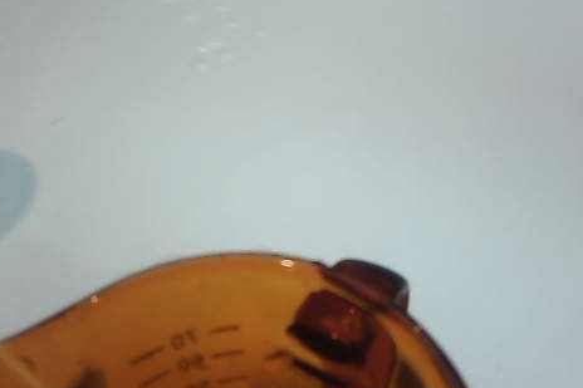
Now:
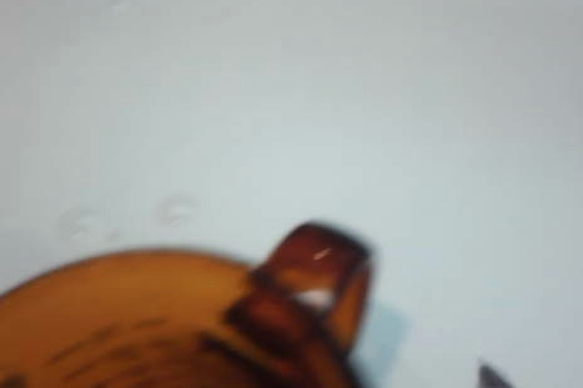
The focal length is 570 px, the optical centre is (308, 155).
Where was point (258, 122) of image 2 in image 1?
[324, 182]
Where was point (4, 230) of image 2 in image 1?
[98, 271]
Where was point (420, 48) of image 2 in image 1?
[475, 119]
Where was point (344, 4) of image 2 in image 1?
[404, 73]
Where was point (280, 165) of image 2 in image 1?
[345, 224]
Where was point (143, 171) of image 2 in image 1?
[221, 223]
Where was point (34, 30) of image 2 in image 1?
[123, 86]
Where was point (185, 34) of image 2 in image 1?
[258, 96]
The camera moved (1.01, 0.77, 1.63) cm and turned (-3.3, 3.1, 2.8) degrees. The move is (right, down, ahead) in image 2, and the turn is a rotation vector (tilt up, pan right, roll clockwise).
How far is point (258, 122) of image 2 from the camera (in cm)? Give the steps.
Match in image 1: (324, 182)
Lens distortion: small
With the camera's turn undone = (324, 182) rotated by (3.3, -3.1, -2.8) degrees = (294, 149)
Parallax in x = 294 - 258 = 36 px
Pixels from centre = 294 - 308 = -14 px
Depth = (focal length * move right - pixels from centre * move ahead) / parallax = (570 * 1.01 - (-14) * 1.63) / 36 = (575.7 - (-22.82)) / 36 = 598.52 / 36 = 16.6 cm
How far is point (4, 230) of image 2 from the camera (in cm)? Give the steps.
Match in image 1: (98, 271)
Lens distortion: small
With the camera's turn undone = (98, 271) rotated by (3.3, -3.1, -2.8) degrees = (70, 250)
Parallax in x = 70 - 4 = 66 px
Pixels from centre = 70 - 308 = -238 px
Depth = (focal length * move right - pixels from centre * move ahead) / parallax = (570 * 1.01 - (-238) * 1.63) / 66 = (575.7 - (-387.94)) / 66 = 963.64 / 66 = 14.6 cm
